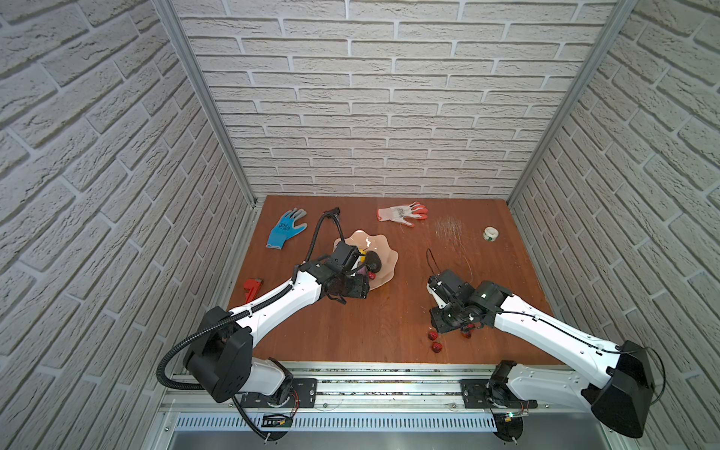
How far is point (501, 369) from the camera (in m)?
0.685
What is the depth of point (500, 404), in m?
0.723
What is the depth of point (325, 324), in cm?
89.3
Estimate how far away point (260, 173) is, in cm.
117.2
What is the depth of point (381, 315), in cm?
91.3
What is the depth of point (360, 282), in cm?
75.7
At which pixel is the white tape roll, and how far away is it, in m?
(491, 234), 1.101 m
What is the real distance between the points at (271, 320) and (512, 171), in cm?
113.3
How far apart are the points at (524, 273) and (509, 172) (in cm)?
44.0
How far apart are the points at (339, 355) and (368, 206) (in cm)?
63.8
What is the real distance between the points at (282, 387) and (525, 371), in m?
0.570
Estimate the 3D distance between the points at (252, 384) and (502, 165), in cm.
116.0
